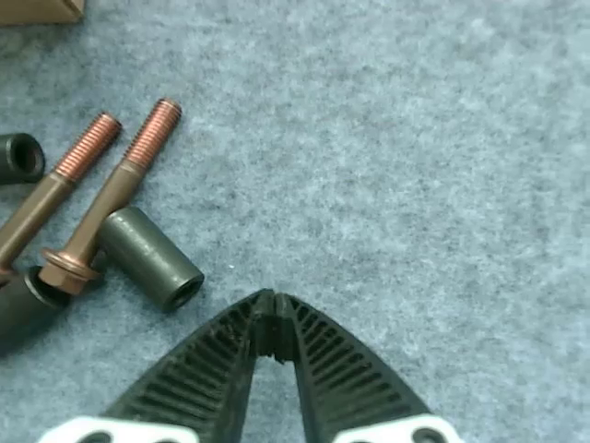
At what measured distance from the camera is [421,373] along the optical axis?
132 mm

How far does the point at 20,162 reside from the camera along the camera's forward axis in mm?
147

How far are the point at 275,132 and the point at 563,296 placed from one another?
11.0 centimetres

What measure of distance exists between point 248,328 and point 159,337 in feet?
0.156

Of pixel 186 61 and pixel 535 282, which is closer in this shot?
pixel 535 282

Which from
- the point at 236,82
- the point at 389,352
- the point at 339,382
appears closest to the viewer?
the point at 339,382

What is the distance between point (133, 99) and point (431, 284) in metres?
0.128

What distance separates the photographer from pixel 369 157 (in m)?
0.146

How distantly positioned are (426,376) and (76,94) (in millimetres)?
162

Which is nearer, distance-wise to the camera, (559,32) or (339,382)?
(339,382)

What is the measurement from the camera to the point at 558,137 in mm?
142

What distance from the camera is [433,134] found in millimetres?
145

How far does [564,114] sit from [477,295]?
0.069 meters

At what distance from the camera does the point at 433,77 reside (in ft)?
0.489

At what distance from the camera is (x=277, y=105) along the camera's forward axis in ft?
0.500

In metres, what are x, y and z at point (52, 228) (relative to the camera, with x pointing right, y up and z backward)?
(-0.092, -0.002, -0.152)

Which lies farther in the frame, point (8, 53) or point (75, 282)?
point (8, 53)

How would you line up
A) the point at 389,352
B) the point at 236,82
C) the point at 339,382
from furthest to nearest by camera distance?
the point at 236,82
the point at 389,352
the point at 339,382

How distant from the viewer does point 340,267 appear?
0.140 m

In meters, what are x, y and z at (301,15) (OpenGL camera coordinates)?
(-0.001, 0.078, -0.158)

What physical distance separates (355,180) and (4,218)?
0.130 meters

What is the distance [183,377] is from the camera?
0.089 m

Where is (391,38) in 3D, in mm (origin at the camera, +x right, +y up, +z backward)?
(32, 67, -153)
